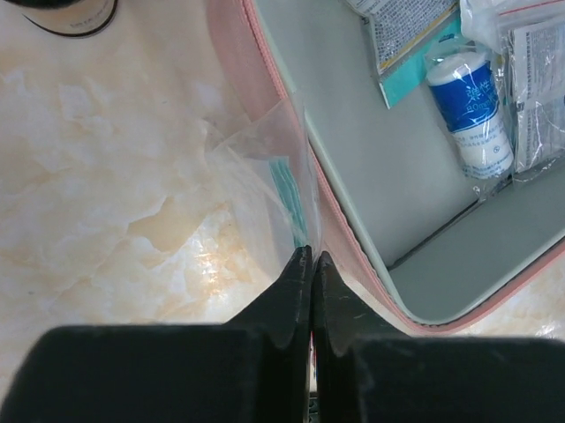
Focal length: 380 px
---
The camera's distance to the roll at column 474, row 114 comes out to 22 centimeters.
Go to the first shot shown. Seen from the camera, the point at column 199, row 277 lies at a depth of 24 centimeters.
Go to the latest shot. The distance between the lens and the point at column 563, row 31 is 23 centimeters.
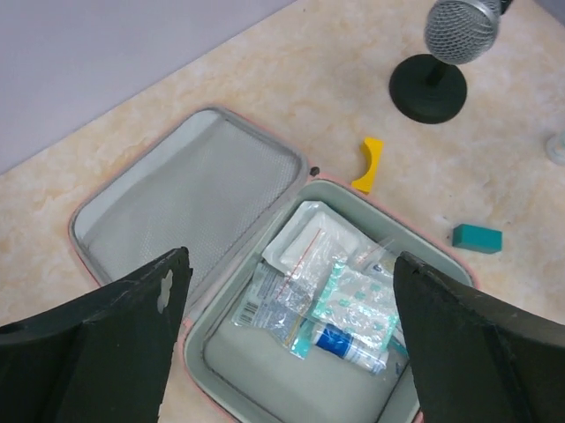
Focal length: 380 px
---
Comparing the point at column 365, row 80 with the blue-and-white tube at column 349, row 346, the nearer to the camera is the blue-and-white tube at column 349, row 346.
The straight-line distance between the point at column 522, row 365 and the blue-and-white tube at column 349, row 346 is 36 centimeters.
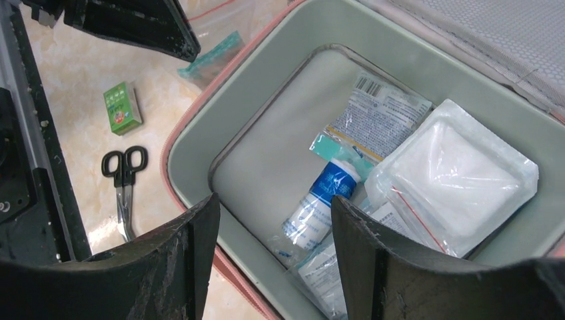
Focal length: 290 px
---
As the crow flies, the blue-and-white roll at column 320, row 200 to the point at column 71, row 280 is 21 centimeters.
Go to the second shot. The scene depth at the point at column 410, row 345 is 13 centimeters.
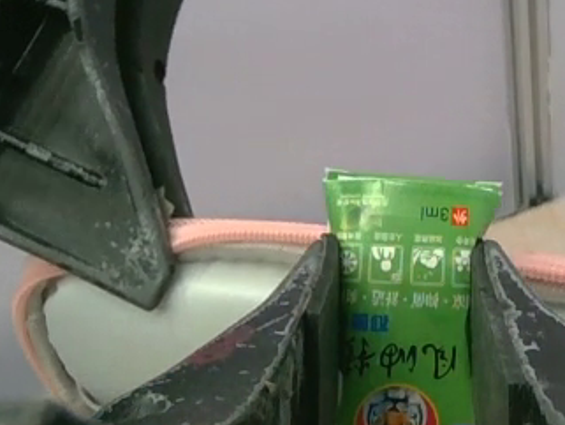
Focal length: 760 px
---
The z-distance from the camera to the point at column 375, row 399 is 14 centimeters.
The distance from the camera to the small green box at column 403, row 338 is 14 centimeters.
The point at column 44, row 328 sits 23 centimeters from the camera.
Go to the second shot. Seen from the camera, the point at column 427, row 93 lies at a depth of 53 centimeters.
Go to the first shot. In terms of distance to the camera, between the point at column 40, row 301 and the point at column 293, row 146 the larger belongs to the point at column 40, row 301.
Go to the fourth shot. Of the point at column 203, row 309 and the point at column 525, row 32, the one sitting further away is the point at column 525, row 32.
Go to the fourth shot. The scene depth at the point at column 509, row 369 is 9 centimeters.
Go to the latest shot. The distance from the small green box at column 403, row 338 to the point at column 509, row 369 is 5 centimeters.
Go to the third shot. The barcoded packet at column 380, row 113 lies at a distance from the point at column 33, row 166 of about 44 centimeters.
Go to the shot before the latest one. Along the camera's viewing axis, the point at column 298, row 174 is 29 centimeters out.
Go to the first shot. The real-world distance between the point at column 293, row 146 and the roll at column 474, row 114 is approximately 14 centimeters.
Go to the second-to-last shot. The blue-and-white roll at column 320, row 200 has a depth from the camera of 24 centimeters.
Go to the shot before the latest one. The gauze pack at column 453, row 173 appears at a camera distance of 22 centimeters.
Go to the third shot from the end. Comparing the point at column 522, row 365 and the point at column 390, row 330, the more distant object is the point at column 390, row 330.
